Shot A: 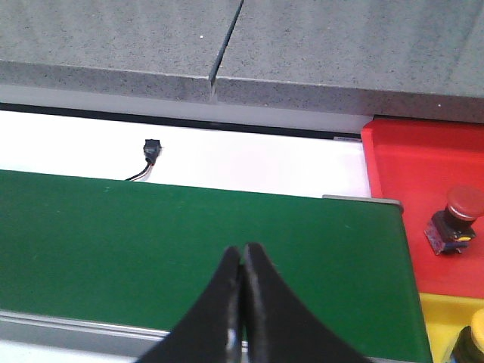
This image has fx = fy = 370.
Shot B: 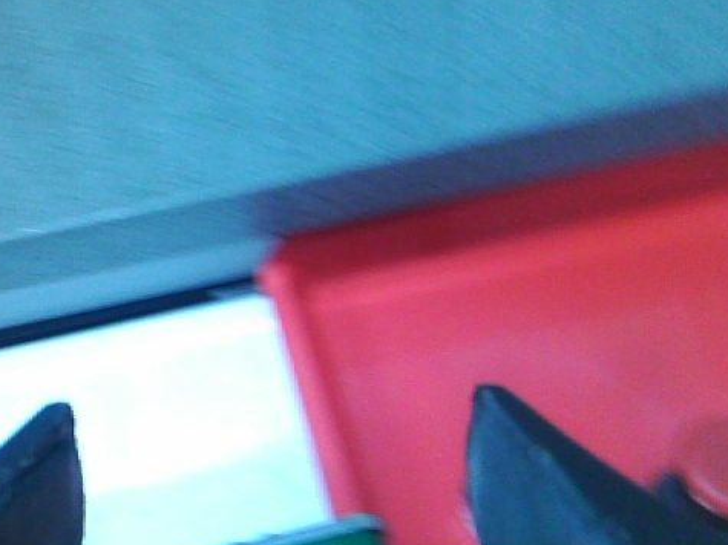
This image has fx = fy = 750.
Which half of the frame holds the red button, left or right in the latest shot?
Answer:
right
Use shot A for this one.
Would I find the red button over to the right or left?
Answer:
right
